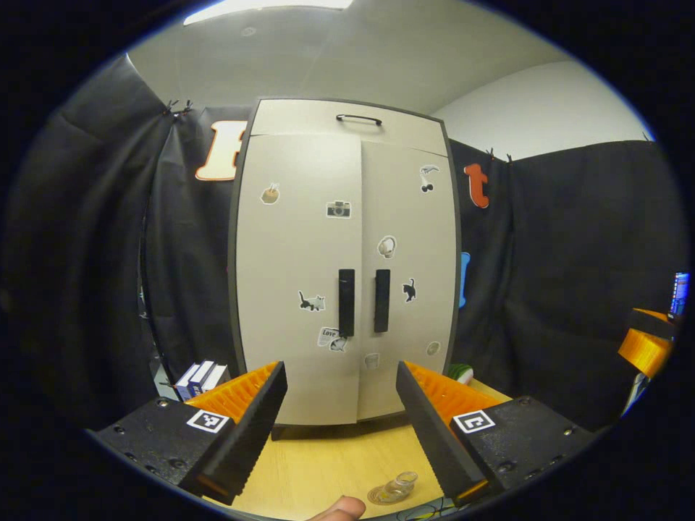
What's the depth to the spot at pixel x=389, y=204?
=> 46.5 centimetres
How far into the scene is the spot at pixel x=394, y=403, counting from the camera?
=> 47.5 centimetres
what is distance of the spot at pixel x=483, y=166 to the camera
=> 91.1 centimetres
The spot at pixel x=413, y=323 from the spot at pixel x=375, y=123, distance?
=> 54.5 centimetres
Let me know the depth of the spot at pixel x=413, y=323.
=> 47.4 centimetres
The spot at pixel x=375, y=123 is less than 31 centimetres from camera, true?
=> no
